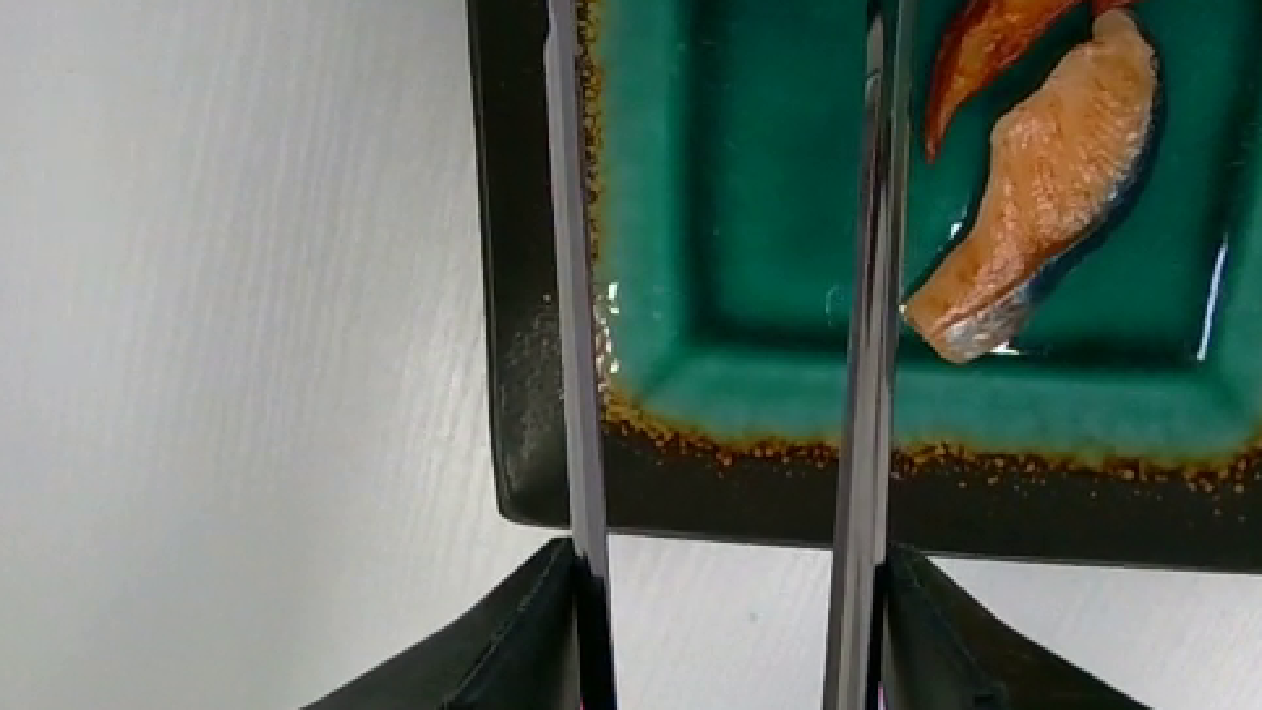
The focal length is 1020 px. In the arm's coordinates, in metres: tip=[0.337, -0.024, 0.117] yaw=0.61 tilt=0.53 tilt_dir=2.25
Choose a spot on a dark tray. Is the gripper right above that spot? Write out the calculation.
Dark tray: pixel (957, 497)
Spot straight below the gripper: (759, 391)
Offset right in the picture ≈ 0.047 m
Offset up in the picture ≈ -0.023 m
Picture right, in the arm's axes = (cos(yaw), sin(yaw)) = (cos(0.61), sin(0.61)) = (0.820, 0.573)
Picture up, in the arm's axes = (-sin(yaw), cos(yaw)) = (-0.573, 0.820)
Move = offset right · picture right + offset up · picture up = 0.047 · (0.820, 0.573) + (-0.023) · (-0.573, 0.820) = (0.052, 0.008) m
Goal = tip + move = (0.337, -0.024) + (0.052, 0.008) = (0.389, -0.016) m
Distance to move = √(0.052² + 0.008²) = 0.053 m
Lined up (within 0.02 m)? 0.053 ≥ 0.02, so no
